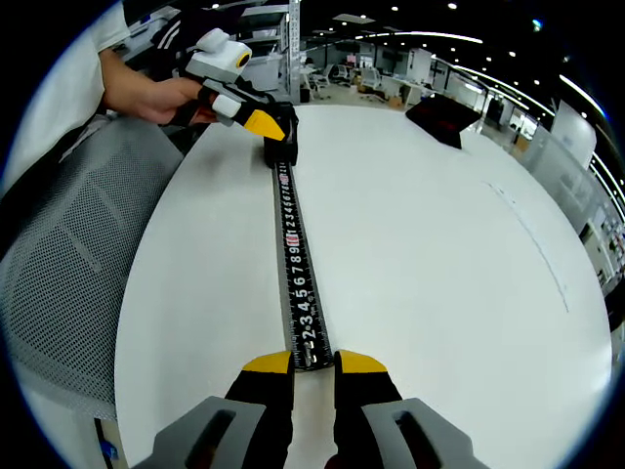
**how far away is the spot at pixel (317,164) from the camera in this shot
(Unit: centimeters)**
27.3 cm

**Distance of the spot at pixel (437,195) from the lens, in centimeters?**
24.2 cm

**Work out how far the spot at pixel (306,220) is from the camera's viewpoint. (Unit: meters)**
0.204 m

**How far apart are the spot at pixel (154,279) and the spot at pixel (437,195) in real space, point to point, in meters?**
0.349 m

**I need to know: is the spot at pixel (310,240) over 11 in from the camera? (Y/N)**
N

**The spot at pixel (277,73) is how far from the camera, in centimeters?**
87.0 cm

